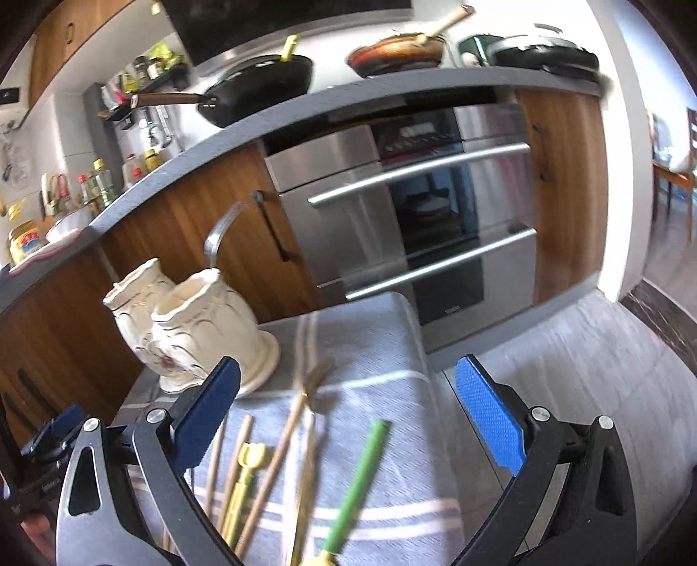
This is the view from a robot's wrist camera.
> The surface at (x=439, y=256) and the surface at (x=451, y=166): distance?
21.1 cm.
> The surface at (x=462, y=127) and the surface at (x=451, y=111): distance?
4.2 cm.
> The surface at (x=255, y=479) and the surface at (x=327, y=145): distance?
50.1 cm.
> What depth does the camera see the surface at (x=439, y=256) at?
58.3 cm.
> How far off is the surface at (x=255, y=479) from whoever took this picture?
16.2 cm.
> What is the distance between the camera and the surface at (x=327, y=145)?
44.6 cm.
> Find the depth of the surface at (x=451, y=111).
43.0 cm.
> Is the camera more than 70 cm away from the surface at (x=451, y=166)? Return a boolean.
False
